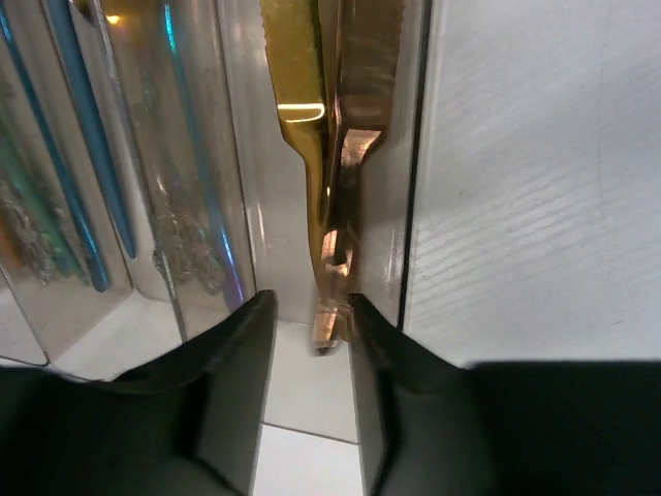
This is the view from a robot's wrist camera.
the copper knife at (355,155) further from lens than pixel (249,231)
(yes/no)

No

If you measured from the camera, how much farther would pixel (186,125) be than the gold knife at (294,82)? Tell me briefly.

The difference in camera distance, pixel (186,125) minus the gold knife at (294,82), is 42 mm.

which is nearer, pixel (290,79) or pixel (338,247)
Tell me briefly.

Of the two, pixel (290,79) and pixel (338,247), the one nearest the camera is pixel (290,79).

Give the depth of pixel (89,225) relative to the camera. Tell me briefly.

Relative to the camera, pixel (89,225) sits at a depth of 214 mm.

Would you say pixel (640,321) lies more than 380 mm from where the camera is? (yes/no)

No

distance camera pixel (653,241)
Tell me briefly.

Seen from the camera, pixel (653,241) lies at a depth of 143 mm.

